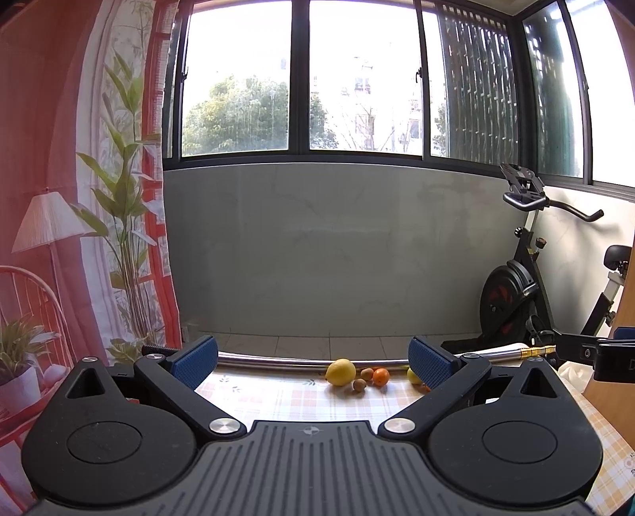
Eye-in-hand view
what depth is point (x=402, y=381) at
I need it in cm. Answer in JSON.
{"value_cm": 59.1}
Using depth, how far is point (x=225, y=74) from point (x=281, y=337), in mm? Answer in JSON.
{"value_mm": 1612}
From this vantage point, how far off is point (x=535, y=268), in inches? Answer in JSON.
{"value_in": 41.3}
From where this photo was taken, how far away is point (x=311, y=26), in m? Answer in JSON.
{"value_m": 1.334}
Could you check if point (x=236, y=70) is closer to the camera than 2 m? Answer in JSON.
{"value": true}
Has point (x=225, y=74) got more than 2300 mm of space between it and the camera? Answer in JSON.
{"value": false}
